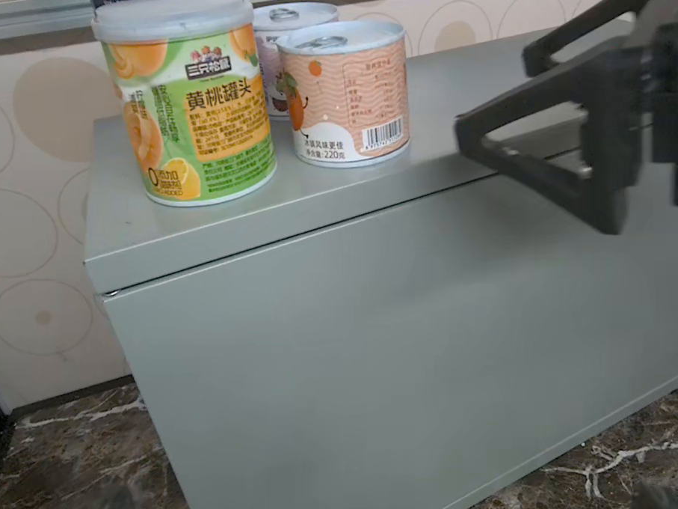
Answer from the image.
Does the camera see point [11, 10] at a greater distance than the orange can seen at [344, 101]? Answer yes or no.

yes

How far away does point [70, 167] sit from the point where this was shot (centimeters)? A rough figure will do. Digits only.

58

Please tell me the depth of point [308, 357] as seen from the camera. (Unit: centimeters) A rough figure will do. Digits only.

32

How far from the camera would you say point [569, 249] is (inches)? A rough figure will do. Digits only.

15

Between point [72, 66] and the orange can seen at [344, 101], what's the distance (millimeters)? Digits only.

388

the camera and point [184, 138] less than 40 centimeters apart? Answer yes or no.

yes

